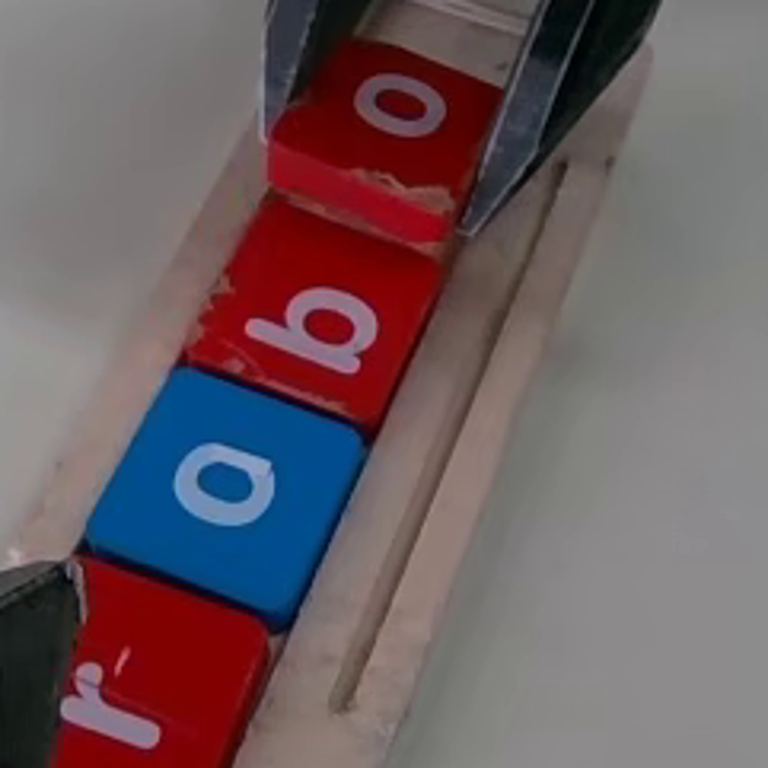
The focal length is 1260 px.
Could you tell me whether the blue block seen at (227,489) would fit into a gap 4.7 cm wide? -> yes
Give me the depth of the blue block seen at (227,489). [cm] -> approx. 18.0 cm
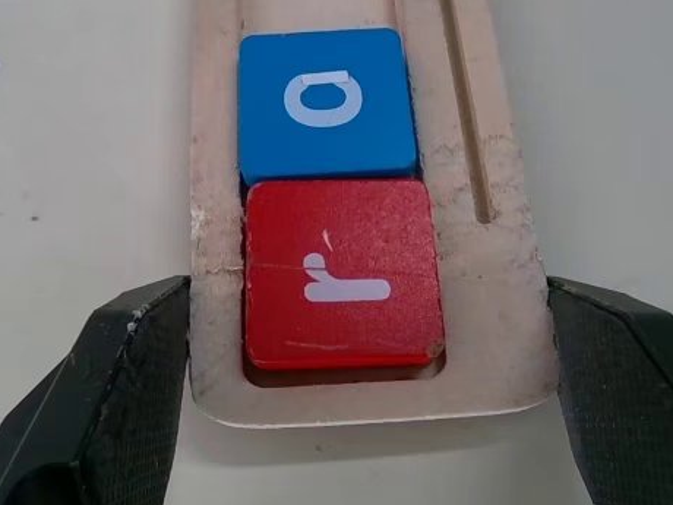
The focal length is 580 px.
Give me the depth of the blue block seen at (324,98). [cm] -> approx. 10.6 cm
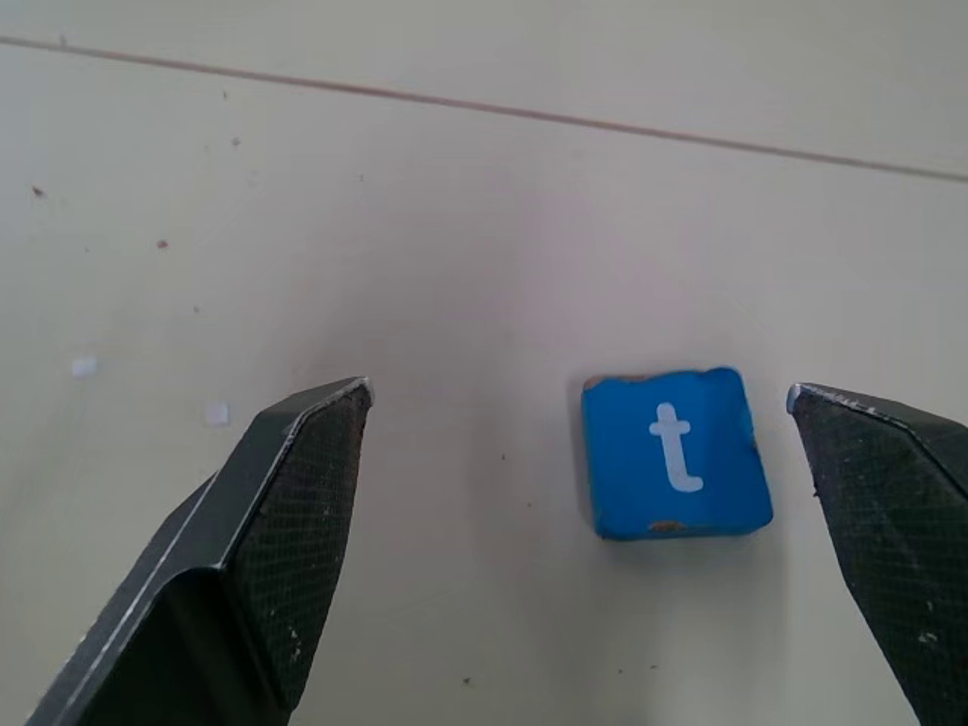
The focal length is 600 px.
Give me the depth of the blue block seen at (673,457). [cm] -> approx. 11.2 cm
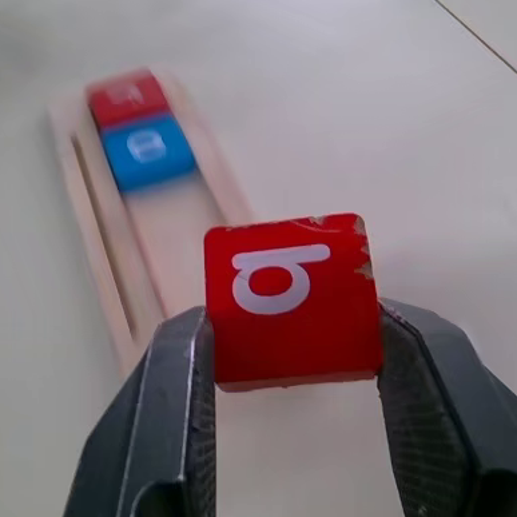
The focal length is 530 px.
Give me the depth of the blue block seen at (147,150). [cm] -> approx. 21.7 cm
